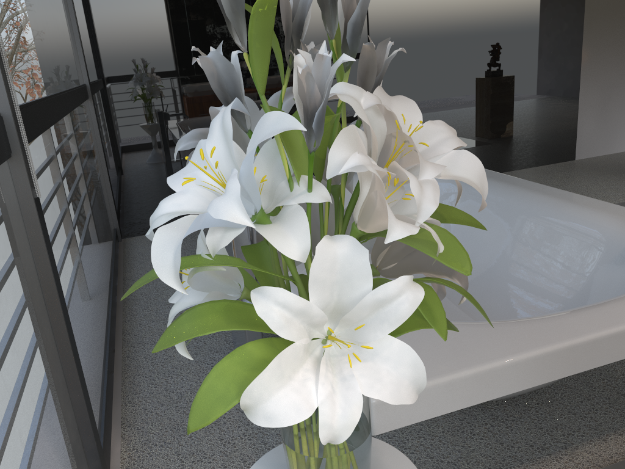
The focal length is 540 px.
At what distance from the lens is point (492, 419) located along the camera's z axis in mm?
1705

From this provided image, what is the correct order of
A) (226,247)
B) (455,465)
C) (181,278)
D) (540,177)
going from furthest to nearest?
(540,177) > (181,278) > (226,247) > (455,465)

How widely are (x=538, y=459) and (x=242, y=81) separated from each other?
140 centimetres

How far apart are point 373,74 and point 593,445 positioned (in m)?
1.39

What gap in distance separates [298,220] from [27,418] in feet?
3.38

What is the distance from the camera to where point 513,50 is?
4.47 m

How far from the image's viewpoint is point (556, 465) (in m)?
1.50

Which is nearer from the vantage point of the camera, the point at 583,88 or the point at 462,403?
the point at 462,403

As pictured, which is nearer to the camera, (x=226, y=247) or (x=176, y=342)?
(x=176, y=342)

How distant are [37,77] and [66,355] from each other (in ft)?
12.9

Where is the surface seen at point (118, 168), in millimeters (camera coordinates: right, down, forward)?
(-1344, -416, 3742)

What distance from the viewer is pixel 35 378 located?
129 centimetres

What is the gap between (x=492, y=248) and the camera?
2386mm

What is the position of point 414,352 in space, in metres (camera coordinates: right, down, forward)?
(0.11, 0.13, 0.58)

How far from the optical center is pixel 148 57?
361cm

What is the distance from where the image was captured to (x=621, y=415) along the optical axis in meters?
1.67

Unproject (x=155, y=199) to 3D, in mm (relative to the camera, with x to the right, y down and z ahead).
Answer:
(-1122, -213, 3878)

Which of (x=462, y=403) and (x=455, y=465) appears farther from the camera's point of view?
(x=455, y=465)

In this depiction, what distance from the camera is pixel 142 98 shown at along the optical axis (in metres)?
3.67

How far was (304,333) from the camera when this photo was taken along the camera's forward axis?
0.58 m

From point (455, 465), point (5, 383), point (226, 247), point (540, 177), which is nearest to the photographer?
point (5, 383)

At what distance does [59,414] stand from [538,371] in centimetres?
172

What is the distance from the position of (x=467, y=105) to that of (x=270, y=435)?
351 cm
